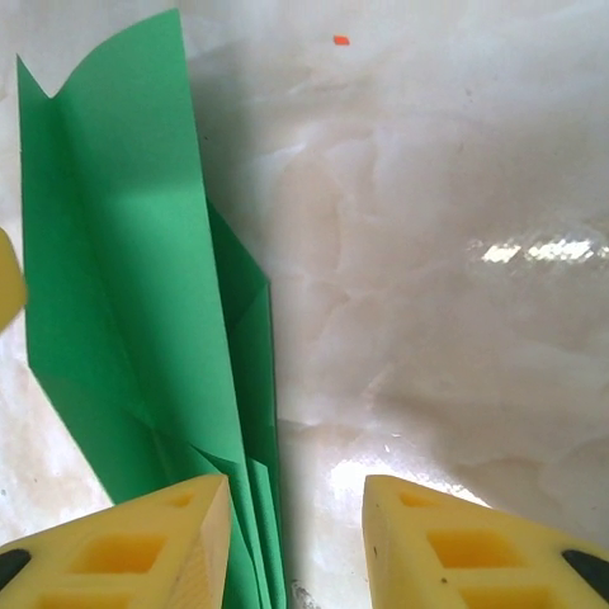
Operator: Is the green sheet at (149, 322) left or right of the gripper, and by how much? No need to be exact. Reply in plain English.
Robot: The lateral move that lines the hand up with the green sheet at (149, 322) is 4 centimeters left.
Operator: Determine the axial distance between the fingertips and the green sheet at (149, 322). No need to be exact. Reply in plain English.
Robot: The forward distance from the fingertips along the gripper's pointing direction to the green sheet at (149, 322) is 5 centimeters.
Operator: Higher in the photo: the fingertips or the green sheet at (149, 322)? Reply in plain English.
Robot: In the photo, the green sheet at (149, 322) appears higher than the fingertips.
